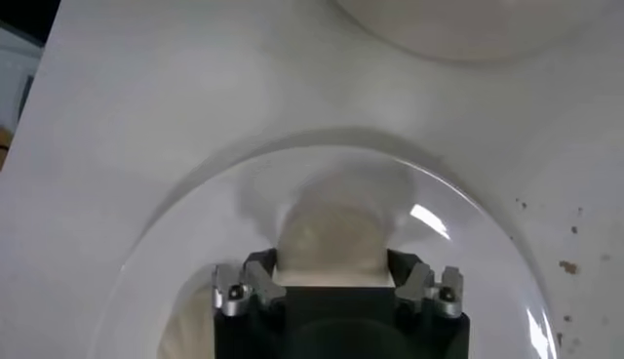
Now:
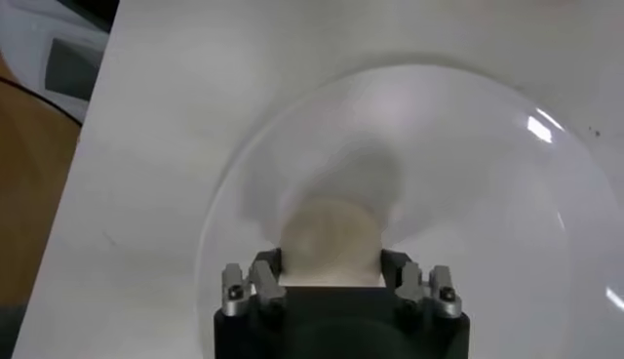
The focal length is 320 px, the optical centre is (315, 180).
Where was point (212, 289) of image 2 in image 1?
out of view
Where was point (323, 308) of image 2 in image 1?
on the gripper
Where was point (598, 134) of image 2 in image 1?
[524, 205]
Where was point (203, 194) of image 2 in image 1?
[114, 273]
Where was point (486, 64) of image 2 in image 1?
[409, 134]
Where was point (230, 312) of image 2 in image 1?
on the gripper
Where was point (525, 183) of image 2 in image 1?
[448, 260]
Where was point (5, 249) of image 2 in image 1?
out of view
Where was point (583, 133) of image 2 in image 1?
[511, 203]
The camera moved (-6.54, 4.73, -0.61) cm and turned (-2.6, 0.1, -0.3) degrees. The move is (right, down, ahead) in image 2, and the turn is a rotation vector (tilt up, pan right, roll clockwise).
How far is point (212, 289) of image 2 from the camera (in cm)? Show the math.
Same point in image 1: out of view, so can't triangulate
Estimated depth ≈ 23.3 cm
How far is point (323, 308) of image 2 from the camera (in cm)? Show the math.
Same point in image 1: it moves with the camera, so can't triangulate
Estimated depth ≈ 15.1 cm
